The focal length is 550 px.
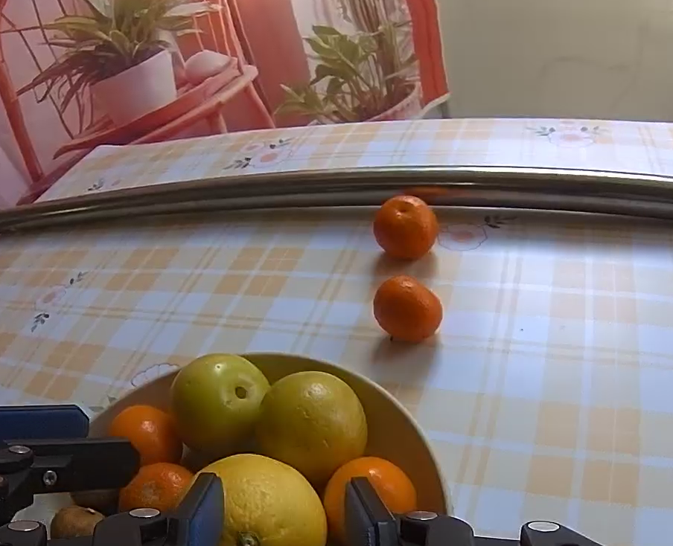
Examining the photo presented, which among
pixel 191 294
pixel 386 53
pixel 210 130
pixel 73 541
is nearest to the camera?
pixel 73 541

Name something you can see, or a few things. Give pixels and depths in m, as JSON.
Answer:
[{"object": "large lemon", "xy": [262, 537], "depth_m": 0.147}]

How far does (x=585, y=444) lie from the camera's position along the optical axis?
216 mm

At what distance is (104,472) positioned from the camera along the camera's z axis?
175 millimetres

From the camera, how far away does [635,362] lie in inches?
9.53

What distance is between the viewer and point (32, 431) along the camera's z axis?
0.19m

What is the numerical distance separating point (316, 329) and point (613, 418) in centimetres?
16.7

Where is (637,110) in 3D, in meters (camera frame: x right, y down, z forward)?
(0.786, -0.451, 1.262)

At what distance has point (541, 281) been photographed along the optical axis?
30.1 centimetres

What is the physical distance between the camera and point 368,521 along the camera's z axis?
0.10 m

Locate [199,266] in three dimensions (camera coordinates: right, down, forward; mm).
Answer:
(-98, -6, 391)

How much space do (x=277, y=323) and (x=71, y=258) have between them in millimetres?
246

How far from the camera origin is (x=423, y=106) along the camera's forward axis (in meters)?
1.24

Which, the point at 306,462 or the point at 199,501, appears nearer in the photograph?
the point at 199,501

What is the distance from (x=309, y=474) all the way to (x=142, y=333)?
0.19 meters

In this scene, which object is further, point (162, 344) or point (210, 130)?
point (210, 130)

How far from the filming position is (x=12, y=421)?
0.626 feet

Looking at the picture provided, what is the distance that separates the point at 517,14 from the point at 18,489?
1.41 metres
